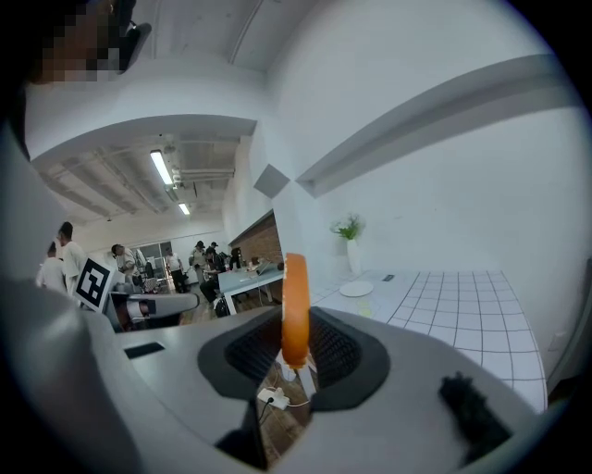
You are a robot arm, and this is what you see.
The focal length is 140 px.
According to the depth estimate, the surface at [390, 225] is 0.66 m from the camera.
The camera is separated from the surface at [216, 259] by 2.56 m.
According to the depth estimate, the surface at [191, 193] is 3.20 m from the camera.
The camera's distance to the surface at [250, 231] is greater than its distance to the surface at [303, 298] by 2.81 m.
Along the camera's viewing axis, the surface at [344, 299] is 0.53 m out.
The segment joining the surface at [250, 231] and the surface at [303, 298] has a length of 2.99 m.
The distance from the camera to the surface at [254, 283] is 1.24 m.
